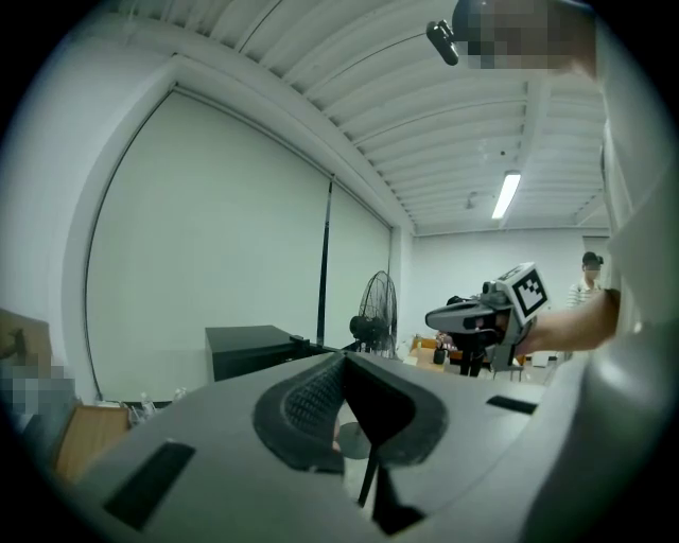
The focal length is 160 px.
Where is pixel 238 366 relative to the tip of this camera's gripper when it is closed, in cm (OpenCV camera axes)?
(-40.1, 31.1, 38.3)

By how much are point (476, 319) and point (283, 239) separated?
133.5 centimetres

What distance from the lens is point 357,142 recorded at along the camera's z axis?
60.74 inches

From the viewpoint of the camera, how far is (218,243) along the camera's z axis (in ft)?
2.906

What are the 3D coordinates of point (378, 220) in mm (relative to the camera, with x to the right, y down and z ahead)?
(647, -897, 2703)

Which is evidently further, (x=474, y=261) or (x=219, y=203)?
(x=474, y=261)

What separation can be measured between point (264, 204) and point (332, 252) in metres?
0.845

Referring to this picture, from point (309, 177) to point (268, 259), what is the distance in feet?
3.155

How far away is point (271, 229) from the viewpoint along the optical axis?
46.97 inches

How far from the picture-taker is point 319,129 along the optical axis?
125.5 centimetres

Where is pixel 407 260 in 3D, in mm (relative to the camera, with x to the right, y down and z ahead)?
(1404, -223, 3228)

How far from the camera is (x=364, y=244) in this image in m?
2.287

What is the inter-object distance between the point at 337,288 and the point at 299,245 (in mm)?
656

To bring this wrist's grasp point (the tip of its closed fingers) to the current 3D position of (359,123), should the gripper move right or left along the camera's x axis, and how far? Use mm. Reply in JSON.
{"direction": "right", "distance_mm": 176}

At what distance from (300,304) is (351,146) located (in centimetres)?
181.6

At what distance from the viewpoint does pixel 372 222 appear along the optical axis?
2.526 m

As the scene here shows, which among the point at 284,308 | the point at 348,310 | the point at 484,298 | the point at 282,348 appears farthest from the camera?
the point at 348,310

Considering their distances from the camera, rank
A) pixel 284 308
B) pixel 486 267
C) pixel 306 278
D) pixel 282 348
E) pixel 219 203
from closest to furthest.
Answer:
pixel 282 348 < pixel 219 203 < pixel 284 308 < pixel 306 278 < pixel 486 267

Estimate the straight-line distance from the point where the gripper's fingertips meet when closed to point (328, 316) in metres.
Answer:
1.585

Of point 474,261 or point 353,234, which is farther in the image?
point 474,261

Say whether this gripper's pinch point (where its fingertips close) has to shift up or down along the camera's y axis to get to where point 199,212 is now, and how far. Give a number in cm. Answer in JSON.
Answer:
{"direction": "up", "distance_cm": 42.3}

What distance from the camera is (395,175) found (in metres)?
2.061

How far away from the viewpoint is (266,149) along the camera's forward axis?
3.672 ft

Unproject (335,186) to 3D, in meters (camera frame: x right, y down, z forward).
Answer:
(-0.069, -1.040, 1.822)

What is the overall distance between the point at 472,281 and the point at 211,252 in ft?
13.002

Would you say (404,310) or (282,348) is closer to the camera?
(282,348)

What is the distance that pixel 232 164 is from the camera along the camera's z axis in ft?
3.017
